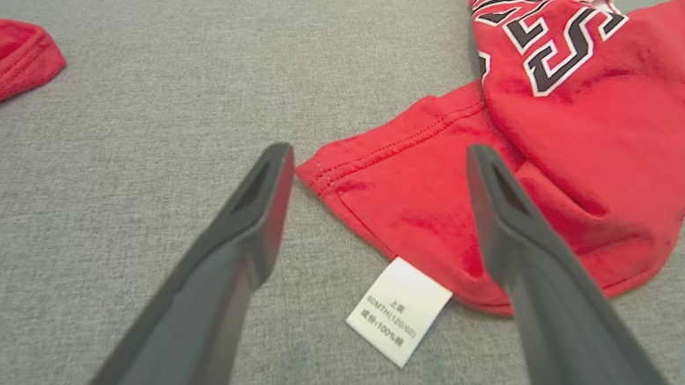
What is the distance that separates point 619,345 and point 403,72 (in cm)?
21.6

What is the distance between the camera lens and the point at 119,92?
234 mm

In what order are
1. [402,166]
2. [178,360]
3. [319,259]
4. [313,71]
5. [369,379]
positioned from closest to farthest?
[178,360], [369,379], [319,259], [402,166], [313,71]

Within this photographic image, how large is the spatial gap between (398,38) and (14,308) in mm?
245

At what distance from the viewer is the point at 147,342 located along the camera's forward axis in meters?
0.07

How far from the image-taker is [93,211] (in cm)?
18.5

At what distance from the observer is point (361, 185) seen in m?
0.19

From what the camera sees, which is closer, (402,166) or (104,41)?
(402,166)

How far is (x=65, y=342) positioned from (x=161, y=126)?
0.10 meters

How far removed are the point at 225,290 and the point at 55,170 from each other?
16.6 cm

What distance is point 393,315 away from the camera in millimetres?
160

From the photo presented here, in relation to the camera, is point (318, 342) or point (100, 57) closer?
point (318, 342)

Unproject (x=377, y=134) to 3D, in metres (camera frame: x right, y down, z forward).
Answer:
(0.017, -0.028, 0.212)

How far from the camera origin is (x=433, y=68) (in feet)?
0.85

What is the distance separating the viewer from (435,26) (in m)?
0.30

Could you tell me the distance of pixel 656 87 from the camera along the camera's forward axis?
0.22 metres

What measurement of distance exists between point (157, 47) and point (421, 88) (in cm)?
16.5

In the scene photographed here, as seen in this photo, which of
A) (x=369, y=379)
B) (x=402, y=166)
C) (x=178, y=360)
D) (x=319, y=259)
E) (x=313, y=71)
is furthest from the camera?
(x=313, y=71)

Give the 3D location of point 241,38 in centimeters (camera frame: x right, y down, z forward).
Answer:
(-6.7, -10.1, 27.9)

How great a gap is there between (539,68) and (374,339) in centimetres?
16.5

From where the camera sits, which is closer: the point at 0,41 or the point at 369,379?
the point at 369,379

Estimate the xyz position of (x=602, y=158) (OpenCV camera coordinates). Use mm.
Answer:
(116, -15, 187)

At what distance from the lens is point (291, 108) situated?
232 mm
